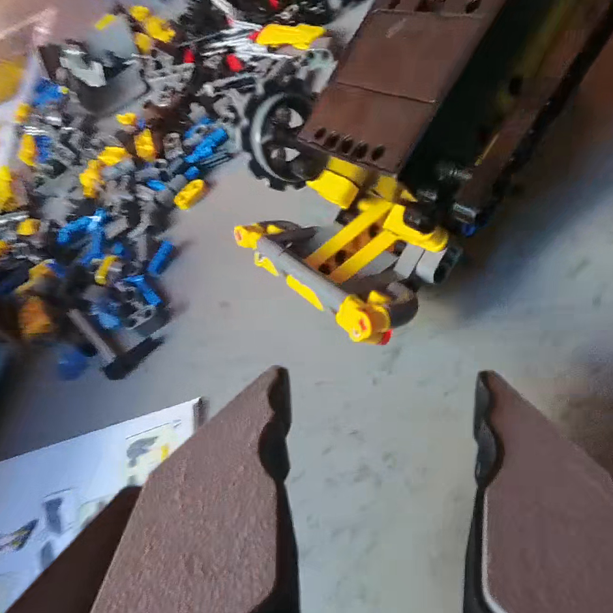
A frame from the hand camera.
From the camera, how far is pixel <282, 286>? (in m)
0.225 meters
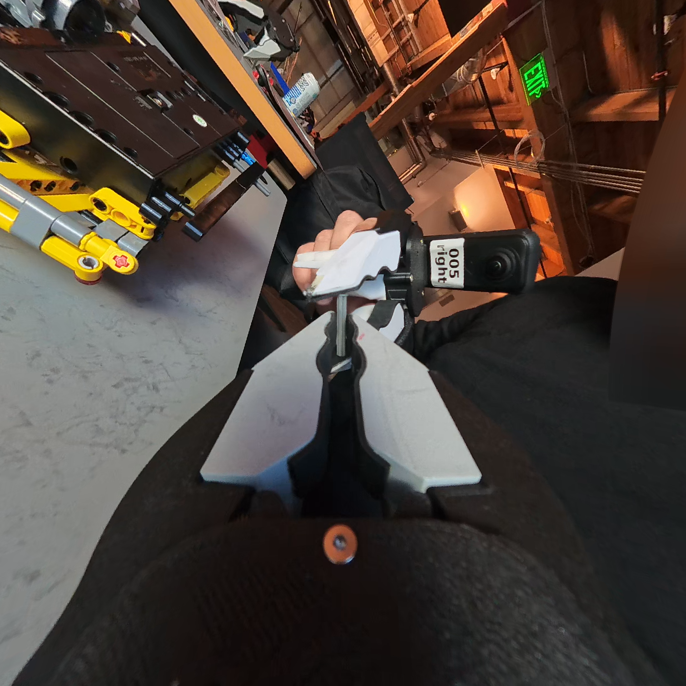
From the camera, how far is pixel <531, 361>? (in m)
0.280 meters
